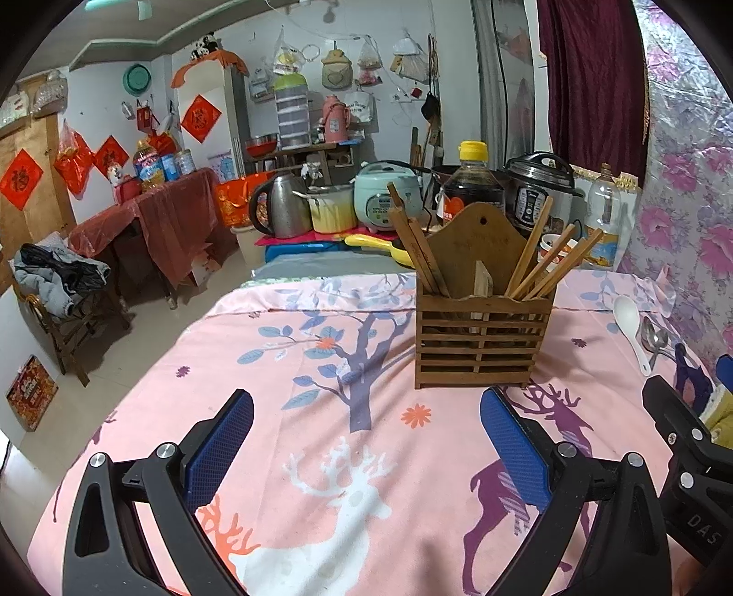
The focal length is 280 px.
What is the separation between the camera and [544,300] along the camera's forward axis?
0.794 ft

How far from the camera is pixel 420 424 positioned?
267 mm

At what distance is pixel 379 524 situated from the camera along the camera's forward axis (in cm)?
17.8

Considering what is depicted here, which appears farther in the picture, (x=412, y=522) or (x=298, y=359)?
(x=298, y=359)

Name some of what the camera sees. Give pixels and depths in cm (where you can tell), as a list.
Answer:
- kettle (279, 206): 86.9 cm
- wooden slatted utensil holder (481, 337): 27.3 cm
- pink deer-print tablecloth (320, 435): 26.1 cm
- white spoon (631, 328)

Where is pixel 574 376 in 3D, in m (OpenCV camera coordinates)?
(0.261, 0.081, 0.281)

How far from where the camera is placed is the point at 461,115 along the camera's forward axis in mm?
1651

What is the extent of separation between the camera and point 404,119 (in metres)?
1.87

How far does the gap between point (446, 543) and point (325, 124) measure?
2136 millimetres

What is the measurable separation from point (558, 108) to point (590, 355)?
917 mm

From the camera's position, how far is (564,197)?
0.67 m

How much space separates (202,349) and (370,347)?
0.27 m

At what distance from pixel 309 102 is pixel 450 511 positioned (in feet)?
8.23

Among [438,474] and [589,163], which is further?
[589,163]

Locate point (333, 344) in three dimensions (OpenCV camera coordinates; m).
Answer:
(-0.049, 0.045, 0.393)

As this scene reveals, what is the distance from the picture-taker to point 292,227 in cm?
91.1

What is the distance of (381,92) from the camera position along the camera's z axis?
68.33 inches

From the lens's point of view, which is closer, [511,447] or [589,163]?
[511,447]
